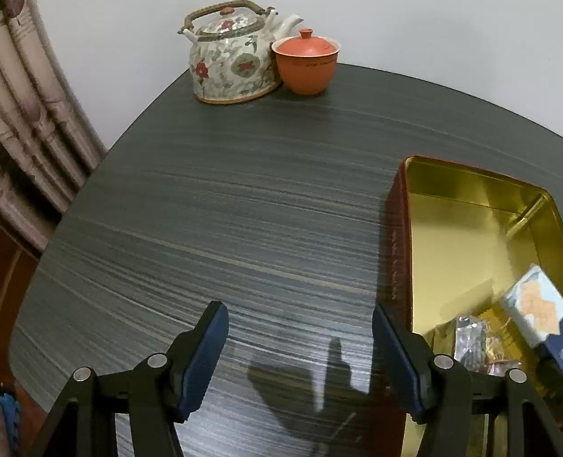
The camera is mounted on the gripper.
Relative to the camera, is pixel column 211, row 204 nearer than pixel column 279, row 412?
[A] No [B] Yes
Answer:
A
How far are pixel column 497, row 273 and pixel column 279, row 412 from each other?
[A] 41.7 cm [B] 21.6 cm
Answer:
B
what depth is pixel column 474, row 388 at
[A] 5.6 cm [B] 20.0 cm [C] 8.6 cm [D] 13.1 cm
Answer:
A
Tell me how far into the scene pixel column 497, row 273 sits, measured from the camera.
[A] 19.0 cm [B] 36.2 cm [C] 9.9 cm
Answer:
A
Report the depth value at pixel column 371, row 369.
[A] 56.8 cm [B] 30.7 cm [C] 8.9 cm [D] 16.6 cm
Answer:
D
